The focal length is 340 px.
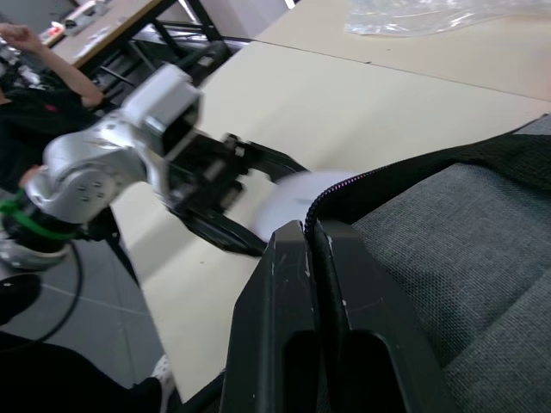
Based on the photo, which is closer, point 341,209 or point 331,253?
point 331,253

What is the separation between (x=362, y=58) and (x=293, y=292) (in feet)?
1.49

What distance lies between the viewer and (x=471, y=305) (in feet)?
0.25

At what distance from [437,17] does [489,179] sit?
39.7cm

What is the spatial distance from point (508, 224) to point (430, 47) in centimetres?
38.2

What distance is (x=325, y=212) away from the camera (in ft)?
0.32

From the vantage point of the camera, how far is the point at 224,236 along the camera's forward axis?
0.22 m

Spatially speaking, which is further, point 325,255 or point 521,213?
point 521,213

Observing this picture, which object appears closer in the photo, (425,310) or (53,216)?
(425,310)

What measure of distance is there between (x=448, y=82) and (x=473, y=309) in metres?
0.34

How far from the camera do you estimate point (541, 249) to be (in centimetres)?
8.6

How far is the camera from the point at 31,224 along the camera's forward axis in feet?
0.91

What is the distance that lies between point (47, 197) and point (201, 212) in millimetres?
137

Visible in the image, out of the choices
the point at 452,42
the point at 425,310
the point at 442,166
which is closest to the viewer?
the point at 425,310

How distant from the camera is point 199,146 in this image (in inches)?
9.92

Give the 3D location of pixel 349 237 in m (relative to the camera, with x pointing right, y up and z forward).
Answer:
(0.017, -0.008, 0.075)

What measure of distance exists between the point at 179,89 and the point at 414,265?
0.525 ft

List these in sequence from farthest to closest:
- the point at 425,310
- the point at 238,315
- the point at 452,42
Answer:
1. the point at 452,42
2. the point at 425,310
3. the point at 238,315

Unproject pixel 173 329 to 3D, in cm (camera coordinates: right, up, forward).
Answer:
(-9.4, -11.7, 31.3)

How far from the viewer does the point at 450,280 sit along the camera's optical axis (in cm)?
8.2

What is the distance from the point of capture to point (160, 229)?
41.9 cm

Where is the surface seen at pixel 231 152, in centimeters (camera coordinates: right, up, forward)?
(-3.3, 3.8, 25.6)

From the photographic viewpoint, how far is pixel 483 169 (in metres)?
0.11
